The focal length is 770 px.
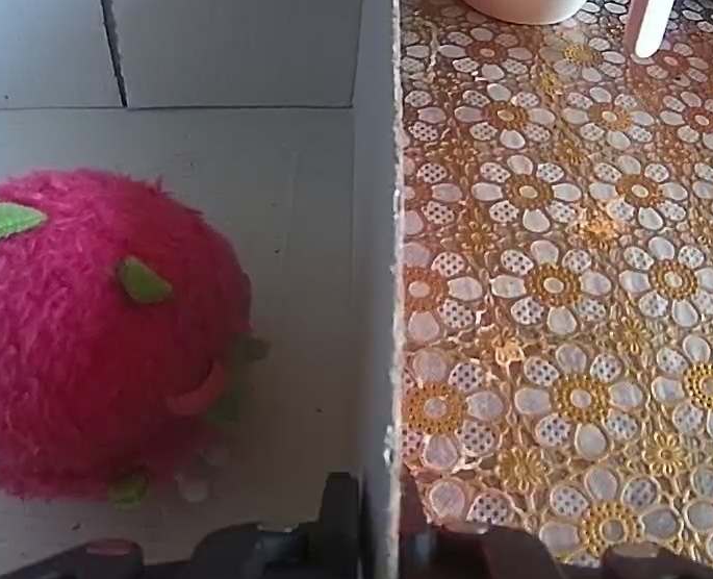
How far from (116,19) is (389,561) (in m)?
0.255

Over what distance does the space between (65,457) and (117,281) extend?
44 millimetres

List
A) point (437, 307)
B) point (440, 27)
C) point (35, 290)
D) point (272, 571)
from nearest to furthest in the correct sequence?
point (272, 571)
point (35, 290)
point (437, 307)
point (440, 27)

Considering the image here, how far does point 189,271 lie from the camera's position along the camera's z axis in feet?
0.642

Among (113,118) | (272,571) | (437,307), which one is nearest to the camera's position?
(272,571)

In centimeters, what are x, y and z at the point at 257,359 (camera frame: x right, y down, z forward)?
(-3.2, 2.3, 25.1)

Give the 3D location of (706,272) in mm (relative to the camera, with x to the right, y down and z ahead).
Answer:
(138, -7, 285)

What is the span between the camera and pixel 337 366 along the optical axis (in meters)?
0.252

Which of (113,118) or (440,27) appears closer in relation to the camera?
(113,118)

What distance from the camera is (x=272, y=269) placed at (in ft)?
0.900

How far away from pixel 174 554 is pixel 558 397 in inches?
5.26

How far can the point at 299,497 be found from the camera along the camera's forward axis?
0.738 ft

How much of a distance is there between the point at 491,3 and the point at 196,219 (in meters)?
0.229

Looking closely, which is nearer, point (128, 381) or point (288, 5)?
point (128, 381)

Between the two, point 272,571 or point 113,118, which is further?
point 113,118

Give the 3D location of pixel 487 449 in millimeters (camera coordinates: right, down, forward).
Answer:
(42, 51, 241)

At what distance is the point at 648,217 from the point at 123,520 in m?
0.229

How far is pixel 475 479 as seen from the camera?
235 millimetres

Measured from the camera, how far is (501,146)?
0.322 metres

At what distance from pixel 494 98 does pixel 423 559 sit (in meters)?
0.280

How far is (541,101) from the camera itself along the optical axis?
0.341 meters

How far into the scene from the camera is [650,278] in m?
0.283

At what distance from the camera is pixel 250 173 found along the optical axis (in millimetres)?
301
